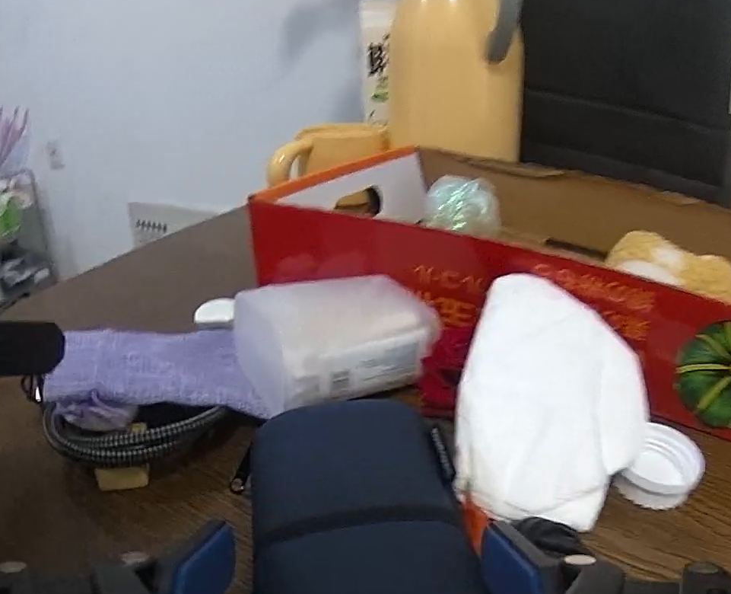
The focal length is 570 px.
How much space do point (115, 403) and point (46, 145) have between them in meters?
1.61

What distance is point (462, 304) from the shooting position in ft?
0.96

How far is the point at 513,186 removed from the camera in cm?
48.3

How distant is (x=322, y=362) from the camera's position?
0.794 ft

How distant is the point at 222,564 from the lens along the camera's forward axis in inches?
4.17

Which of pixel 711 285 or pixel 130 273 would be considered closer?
pixel 711 285

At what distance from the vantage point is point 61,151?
4.736 feet

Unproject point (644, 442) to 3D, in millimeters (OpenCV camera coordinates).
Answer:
(115, 55, 206)

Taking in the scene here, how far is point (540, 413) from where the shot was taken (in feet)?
0.70

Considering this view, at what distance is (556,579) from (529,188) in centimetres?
42.8

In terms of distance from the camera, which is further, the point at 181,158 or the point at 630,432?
the point at 181,158

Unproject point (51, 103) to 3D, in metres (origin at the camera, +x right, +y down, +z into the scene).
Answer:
(-0.893, -0.598, 1.398)

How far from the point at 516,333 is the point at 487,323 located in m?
0.01

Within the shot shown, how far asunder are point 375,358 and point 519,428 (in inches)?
2.91

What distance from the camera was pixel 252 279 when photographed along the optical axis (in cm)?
41.8

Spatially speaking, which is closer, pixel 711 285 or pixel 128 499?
pixel 128 499

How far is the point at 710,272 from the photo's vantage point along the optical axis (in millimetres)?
305

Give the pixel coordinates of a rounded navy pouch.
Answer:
[367, 534]
